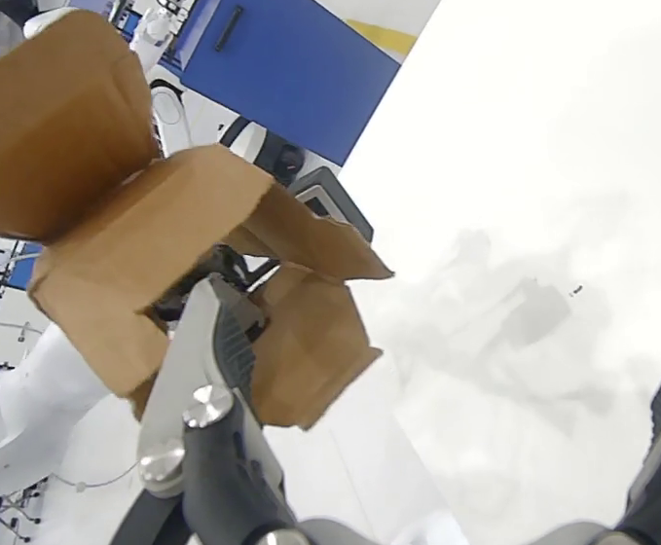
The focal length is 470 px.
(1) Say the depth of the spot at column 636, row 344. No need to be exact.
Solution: 29 cm
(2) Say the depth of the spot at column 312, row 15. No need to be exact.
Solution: 145 cm
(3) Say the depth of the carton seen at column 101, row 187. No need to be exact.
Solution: 23 cm
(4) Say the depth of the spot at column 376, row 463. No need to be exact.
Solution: 145 cm
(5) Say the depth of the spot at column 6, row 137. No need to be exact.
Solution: 17 cm
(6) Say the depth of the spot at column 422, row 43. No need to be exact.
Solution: 67 cm
